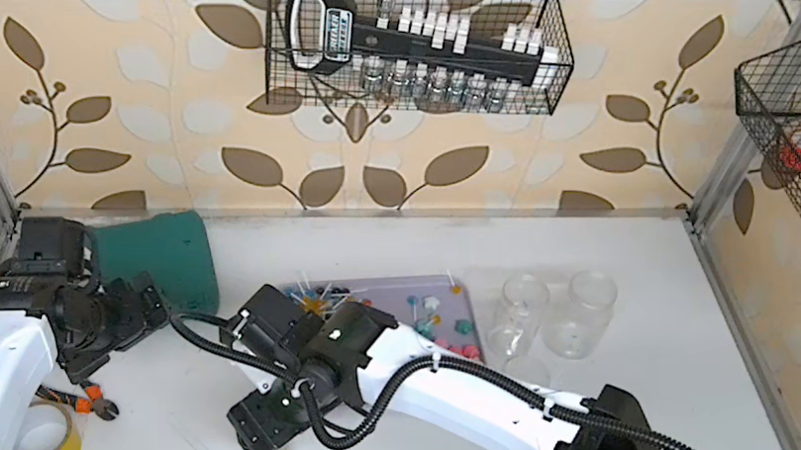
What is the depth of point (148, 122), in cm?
112.4
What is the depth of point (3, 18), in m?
0.996
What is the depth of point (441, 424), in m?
0.581
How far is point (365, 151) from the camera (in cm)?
116.6
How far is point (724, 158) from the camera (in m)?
1.162
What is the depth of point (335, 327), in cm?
63.8
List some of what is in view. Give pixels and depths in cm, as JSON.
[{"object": "black socket set rack", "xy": [411, 57], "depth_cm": 87.1}]
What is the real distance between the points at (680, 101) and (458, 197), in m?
0.357
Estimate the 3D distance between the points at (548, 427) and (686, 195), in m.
0.881
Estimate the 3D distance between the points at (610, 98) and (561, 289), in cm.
32.4
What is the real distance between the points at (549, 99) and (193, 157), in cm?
55.5
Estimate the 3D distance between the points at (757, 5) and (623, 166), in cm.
29.0
